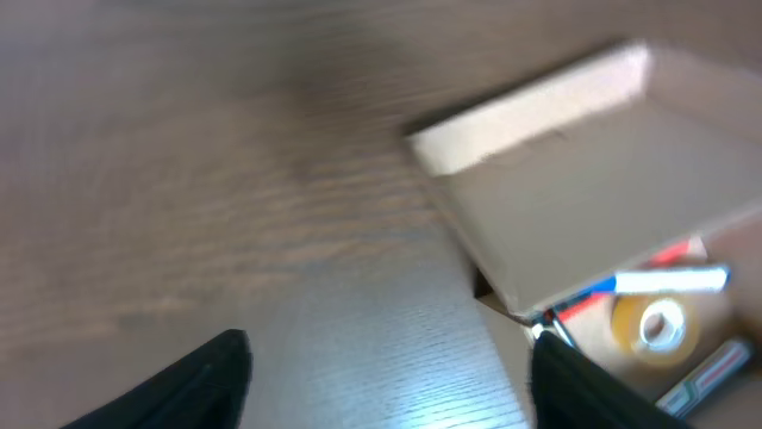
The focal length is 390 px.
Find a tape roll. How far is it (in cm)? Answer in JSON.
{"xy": [655, 323], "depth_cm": 28.5}
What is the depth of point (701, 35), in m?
0.31
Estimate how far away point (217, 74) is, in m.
0.31
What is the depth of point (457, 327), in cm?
29.2
